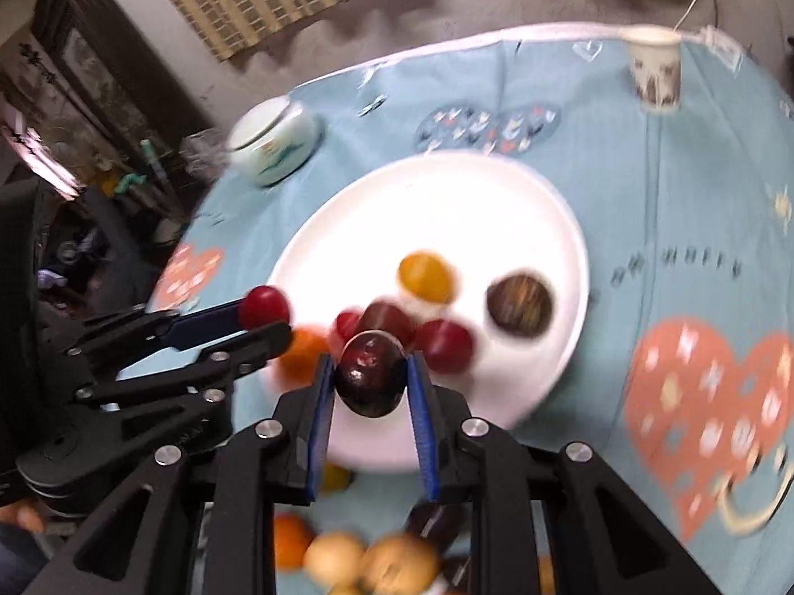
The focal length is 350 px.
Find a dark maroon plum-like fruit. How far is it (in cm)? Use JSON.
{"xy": [370, 374], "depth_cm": 10.9}
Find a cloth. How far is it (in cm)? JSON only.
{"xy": [528, 518], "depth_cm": 4.7}
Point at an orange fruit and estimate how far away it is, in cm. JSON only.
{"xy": [303, 353], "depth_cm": 23.3}
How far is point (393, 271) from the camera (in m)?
0.282
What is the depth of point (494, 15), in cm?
72.4
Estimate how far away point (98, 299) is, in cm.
171.7
